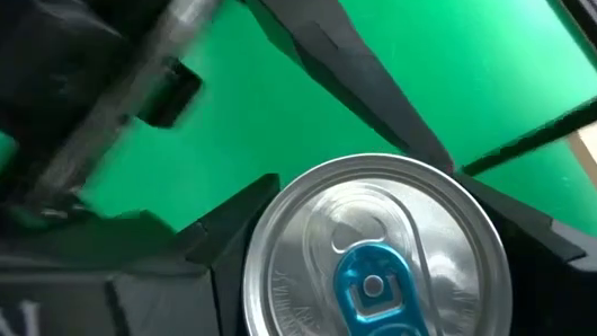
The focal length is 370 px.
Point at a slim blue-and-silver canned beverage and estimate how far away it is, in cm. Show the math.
Pixel: (376, 261)
Edge pixels: (250, 245), (501, 245)
Apparent size = 501 - 250 = 251 px
Real size ≈ 4.9 cm
Depth = focal length * real size / apparent size = 370 * 4.9 / 251 = 7.2 cm
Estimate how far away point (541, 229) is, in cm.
7.1
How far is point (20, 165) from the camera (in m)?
0.087
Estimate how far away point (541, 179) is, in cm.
33.7
